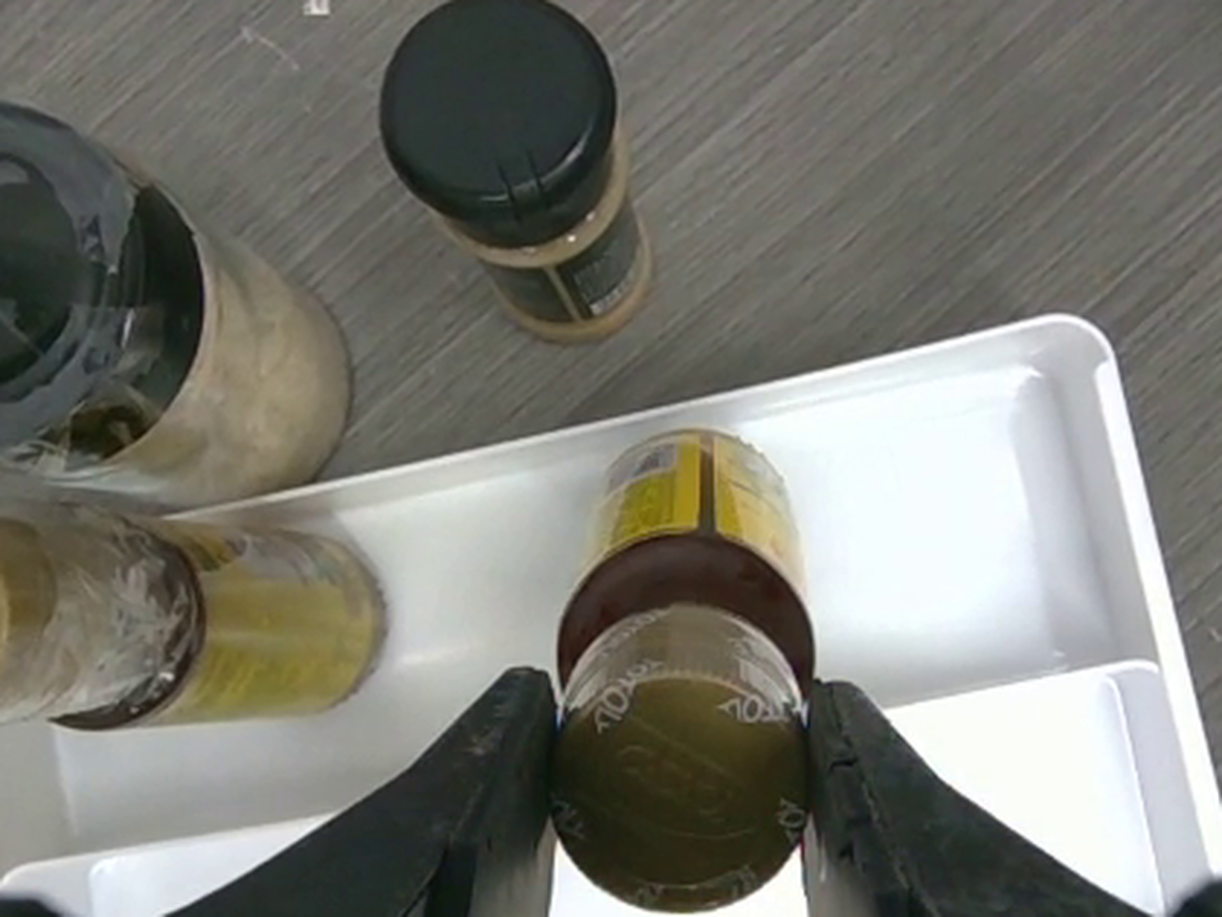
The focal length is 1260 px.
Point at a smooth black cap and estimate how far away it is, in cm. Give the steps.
Position in the image: (500, 85)
Edges: (381, 118), (616, 118)
Size in pixels = 616 - 381 = 235 px
Physical size ≈ 4.0 cm
Depth = focal length × physical size / size in pixels = 1260 × 4.0 / 235 = 21.4 cm
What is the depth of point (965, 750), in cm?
30.3
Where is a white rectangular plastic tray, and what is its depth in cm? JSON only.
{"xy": [988, 596], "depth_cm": 30.6}
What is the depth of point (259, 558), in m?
0.24
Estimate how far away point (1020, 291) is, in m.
0.31
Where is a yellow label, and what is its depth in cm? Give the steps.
Position in the image: (297, 616)
Edges: (264, 715), (269, 533)
Size in pixels = √((269 - 264)² + (715 - 533)²) = 182 px
Physical size ≈ 3.6 cm
Depth = focal length × physical size / size in pixels = 1260 × 3.6 / 182 = 24.9 cm
